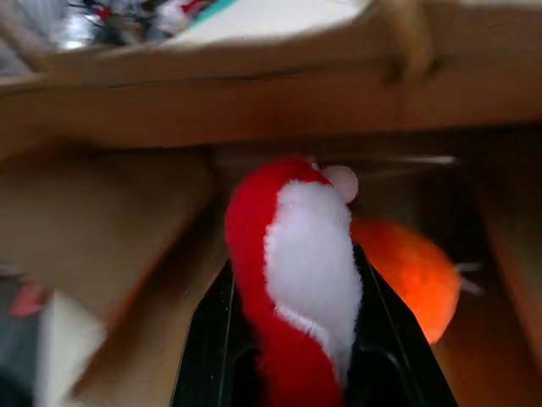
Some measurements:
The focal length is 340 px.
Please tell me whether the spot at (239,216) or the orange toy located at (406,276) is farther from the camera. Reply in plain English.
Out of the spot at (239,216) and the orange toy located at (406,276), the one further from the camera is the orange toy located at (406,276).

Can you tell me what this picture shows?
A dark gripper is holding a fuzzy red and white item over an open cardboard box that has a bright orange object inside.

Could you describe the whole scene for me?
A black gripper holds a soft red and white item in front of an open cardboard box. A round, bright orange object is in the box, and one of the box's flaps is folded out to the left. Along the top, beyond the cardboard edge, there is a blurry jumble of colorful and shiny things.

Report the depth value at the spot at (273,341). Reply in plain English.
In this image, the depth of the spot at (273,341) is roughly 2.2 inches.

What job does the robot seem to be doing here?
Moving soft items into or out of a box

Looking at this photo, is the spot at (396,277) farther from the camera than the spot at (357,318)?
Yep

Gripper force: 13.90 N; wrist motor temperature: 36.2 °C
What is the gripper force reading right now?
The gripper force is 13.90 N.

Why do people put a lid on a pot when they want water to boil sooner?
A lid traps heat and steam, so the water warms up faster.

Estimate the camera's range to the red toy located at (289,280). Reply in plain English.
From the look of it, the red toy located at (289,280) is 2.2 inches from the camera.

